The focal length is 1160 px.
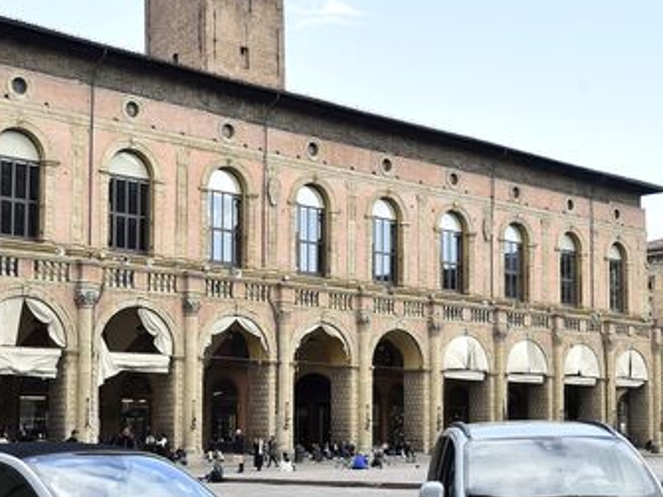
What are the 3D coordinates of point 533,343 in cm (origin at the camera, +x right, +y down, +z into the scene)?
(880, 413, 5009)

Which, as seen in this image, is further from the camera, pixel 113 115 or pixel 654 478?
pixel 113 115

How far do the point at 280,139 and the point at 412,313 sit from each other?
347 inches

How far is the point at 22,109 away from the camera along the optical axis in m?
36.4

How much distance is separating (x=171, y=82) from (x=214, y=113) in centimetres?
197

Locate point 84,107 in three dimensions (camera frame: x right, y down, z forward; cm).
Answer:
(-780, -442, 3773)

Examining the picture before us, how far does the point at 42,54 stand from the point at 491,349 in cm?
2189

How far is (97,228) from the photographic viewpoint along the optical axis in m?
37.6

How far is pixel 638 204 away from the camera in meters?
56.8

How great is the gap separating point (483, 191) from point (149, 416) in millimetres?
17218

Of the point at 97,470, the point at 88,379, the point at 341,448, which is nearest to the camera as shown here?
the point at 97,470

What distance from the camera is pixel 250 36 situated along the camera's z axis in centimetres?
5209

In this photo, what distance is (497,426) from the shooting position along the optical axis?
8475mm

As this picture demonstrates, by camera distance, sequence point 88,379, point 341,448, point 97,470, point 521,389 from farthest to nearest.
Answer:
point 521,389 → point 341,448 → point 88,379 → point 97,470

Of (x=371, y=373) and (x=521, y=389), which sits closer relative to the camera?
(x=371, y=373)

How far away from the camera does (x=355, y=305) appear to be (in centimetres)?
4376

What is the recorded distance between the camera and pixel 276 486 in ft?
98.8

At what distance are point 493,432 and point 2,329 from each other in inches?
1126

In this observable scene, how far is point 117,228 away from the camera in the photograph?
3860cm

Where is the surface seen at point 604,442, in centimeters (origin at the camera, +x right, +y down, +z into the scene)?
(193, 137, 808)

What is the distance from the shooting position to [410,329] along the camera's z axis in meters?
45.7

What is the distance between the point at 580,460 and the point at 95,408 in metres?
29.9

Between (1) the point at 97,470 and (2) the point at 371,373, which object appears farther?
(2) the point at 371,373
